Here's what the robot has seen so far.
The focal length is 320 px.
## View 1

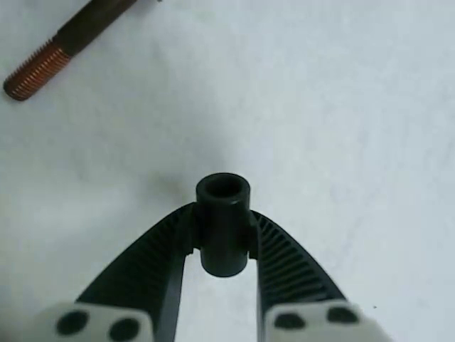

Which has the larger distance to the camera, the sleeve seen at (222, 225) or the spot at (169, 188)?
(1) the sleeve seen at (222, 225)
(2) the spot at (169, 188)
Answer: (2) the spot at (169, 188)
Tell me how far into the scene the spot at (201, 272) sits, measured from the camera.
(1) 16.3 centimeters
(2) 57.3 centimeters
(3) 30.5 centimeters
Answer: (1) 16.3 centimeters
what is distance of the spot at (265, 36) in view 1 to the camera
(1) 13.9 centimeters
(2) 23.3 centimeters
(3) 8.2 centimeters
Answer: (1) 13.9 centimeters
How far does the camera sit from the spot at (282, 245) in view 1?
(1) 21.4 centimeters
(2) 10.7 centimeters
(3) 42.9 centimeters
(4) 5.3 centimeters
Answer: (2) 10.7 centimeters
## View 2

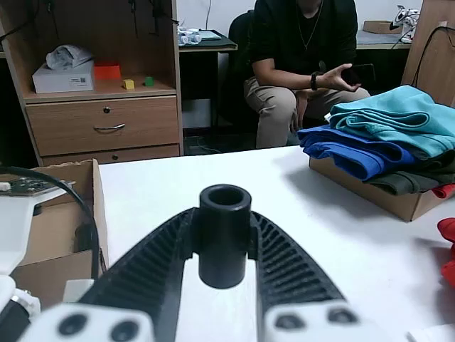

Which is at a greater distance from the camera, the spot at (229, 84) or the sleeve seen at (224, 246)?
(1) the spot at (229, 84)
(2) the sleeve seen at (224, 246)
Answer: (1) the spot at (229, 84)
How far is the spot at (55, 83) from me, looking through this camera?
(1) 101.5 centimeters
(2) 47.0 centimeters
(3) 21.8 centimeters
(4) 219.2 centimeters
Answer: (1) 101.5 centimeters
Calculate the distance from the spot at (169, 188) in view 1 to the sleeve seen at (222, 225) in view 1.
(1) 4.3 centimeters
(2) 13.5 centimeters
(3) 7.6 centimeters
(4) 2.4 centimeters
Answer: (1) 4.3 centimeters
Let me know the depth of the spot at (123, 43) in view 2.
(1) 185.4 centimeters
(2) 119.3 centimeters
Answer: (2) 119.3 centimeters
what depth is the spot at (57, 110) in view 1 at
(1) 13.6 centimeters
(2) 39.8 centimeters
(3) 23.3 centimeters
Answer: (1) 13.6 centimeters
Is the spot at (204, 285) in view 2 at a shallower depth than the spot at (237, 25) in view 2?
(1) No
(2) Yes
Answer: (2) Yes
